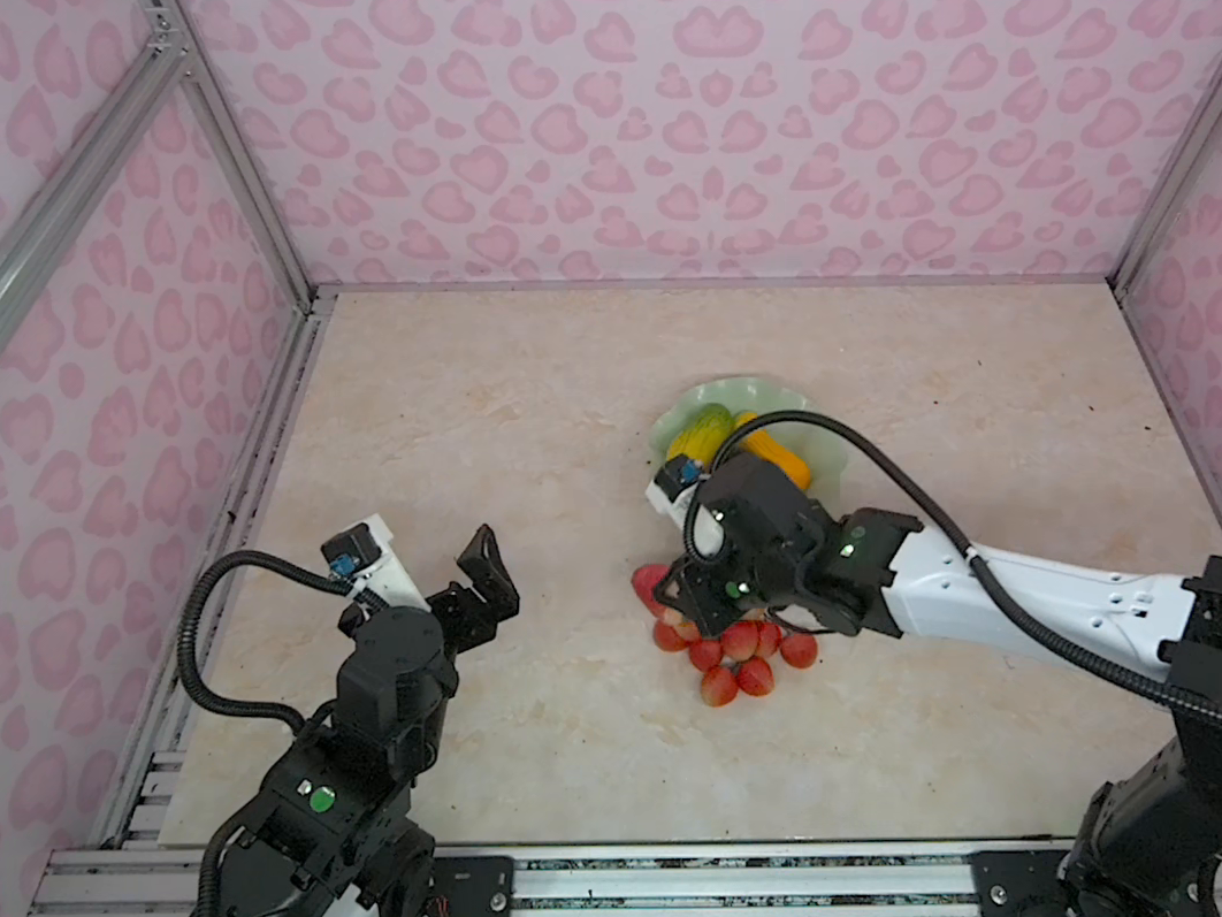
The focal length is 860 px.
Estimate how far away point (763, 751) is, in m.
0.836
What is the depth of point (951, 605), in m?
0.554
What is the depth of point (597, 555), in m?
0.976
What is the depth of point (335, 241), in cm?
121.0
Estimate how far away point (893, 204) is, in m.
1.168
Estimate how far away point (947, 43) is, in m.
0.995
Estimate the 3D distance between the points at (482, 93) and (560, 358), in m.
0.350
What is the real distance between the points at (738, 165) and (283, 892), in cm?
88.9
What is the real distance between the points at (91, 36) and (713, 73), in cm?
64.4
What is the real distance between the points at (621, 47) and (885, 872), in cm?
88.9
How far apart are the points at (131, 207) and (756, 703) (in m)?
0.827
